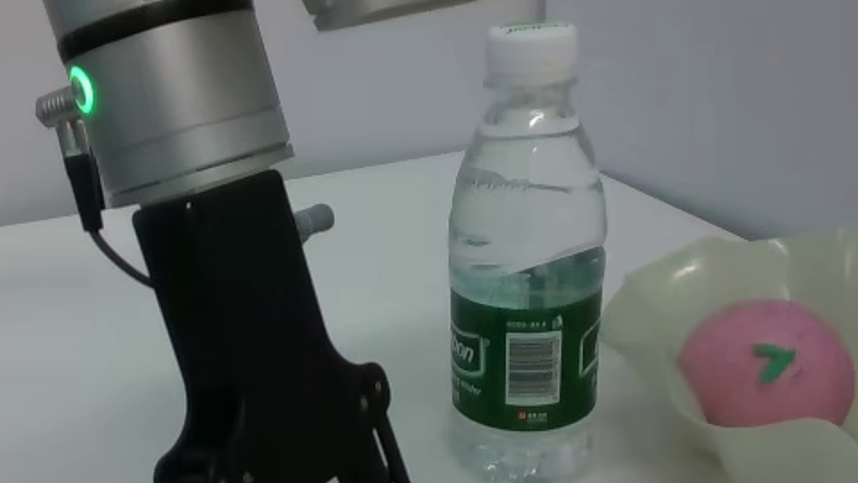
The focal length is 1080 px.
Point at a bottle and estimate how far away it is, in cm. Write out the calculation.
Location: (528, 217)
Edges: (528, 25), (528, 482)
Apparent size = 482 - 25 = 457 px
Actual size: about 17.5 cm
Depth = focal length * actual size / apparent size = 1080 * 17.5 / 457 = 41.4 cm
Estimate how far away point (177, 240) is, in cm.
29.2
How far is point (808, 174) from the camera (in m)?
0.621
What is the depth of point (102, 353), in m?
0.586
